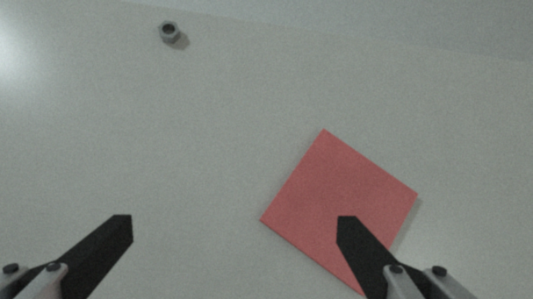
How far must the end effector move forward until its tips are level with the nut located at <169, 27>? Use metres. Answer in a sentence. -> The nut located at <169, 27> lies ahead of the gripper tips, along the gripper axis, by 0.184m.
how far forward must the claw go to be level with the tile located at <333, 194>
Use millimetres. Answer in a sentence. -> The forward offset of the tile located at <333, 194> from the gripper's fingertips along the approach axis is 118mm.
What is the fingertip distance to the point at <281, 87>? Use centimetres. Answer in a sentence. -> The distance separating the point at <281, 87> from the fingertips is 19.3cm.
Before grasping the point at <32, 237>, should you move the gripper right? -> No.
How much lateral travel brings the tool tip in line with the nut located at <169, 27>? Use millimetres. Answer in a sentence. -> Taken left-right from the claw, the nut located at <169, 27> is located 77mm to the left.
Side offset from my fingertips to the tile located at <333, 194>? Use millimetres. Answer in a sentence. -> Measured sideways from the fingers, the position of the tile located at <333, 194> is 83mm to the right.
